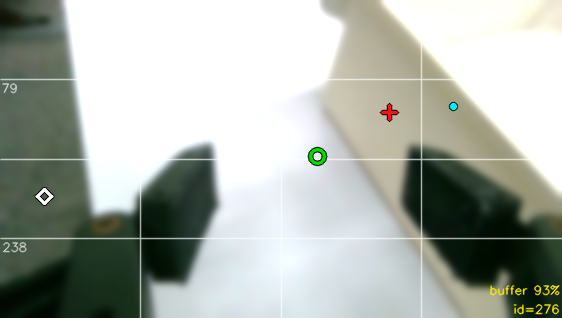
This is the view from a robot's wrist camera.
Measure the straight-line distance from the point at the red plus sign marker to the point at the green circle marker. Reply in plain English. It comes to 5.0 cm.
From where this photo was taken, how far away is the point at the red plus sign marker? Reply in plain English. Roughly 14.1 cm from the viewpoint.
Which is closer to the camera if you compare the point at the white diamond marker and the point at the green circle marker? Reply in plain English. Looks like the point at the green circle marker.
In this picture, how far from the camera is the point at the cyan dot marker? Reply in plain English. Close to 11.2 cm.
